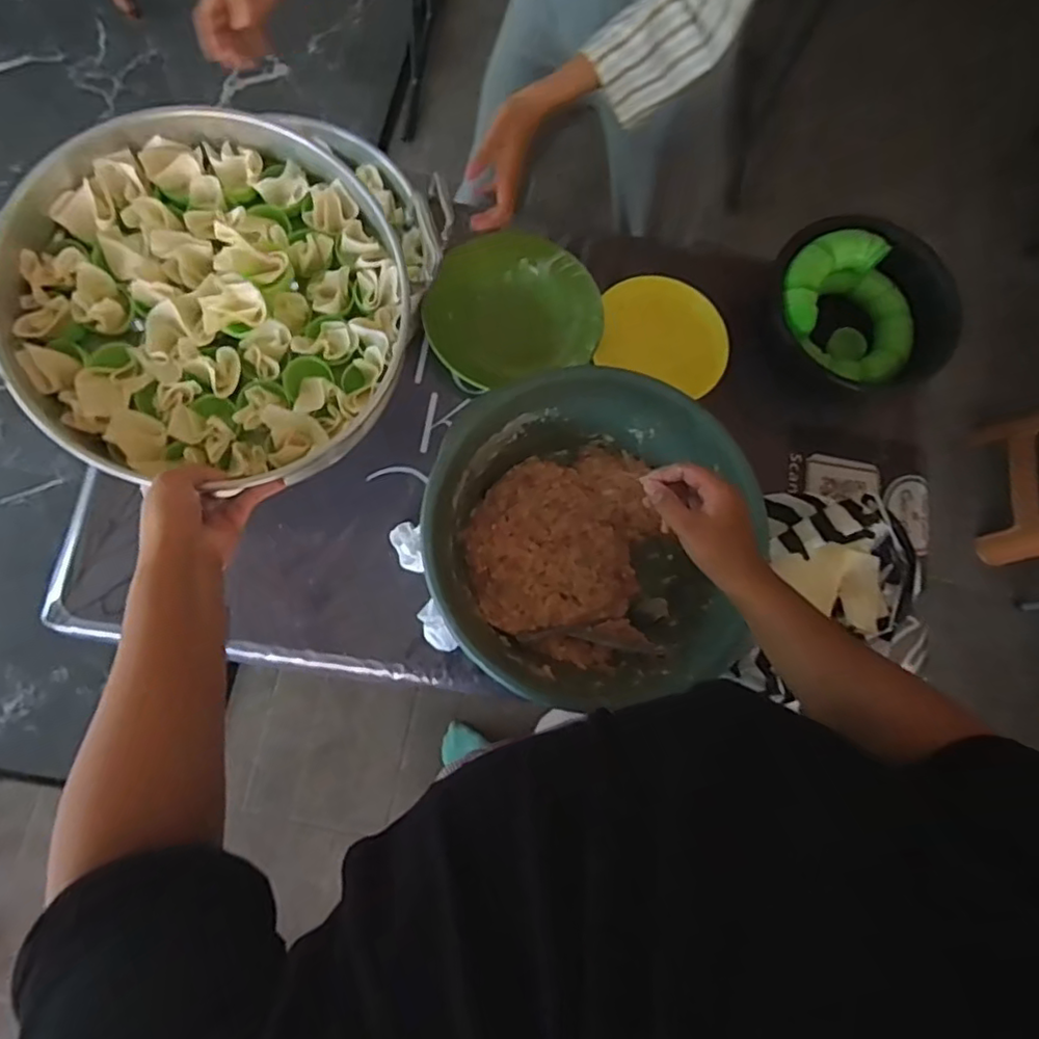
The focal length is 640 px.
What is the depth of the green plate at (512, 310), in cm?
80.4
